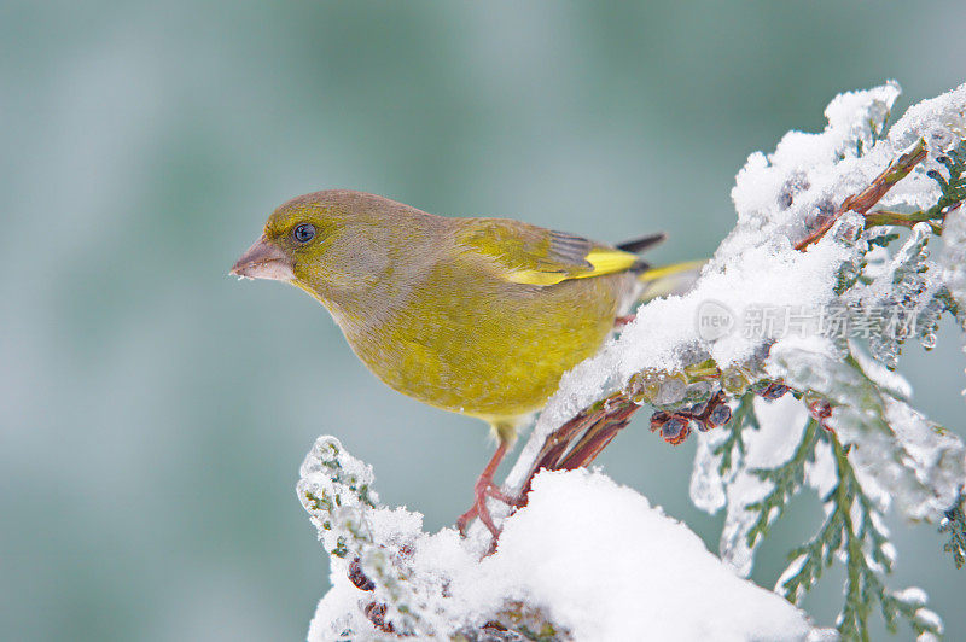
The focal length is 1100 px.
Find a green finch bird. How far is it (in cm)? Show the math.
Location: (452, 302)
Edge pixels: (256, 244), (597, 349)
Size in pixels = sqrt((597 - 256)^2 + (349 - 244)^2) = 357 px
Physical size ≈ 9.8 cm
Distance from the camera = focal length * physical size / size in pixels = 1100 * 9.8 / 357 = 30.2 cm
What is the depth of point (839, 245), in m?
0.226
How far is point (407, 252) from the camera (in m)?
0.306
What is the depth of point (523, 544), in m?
0.229
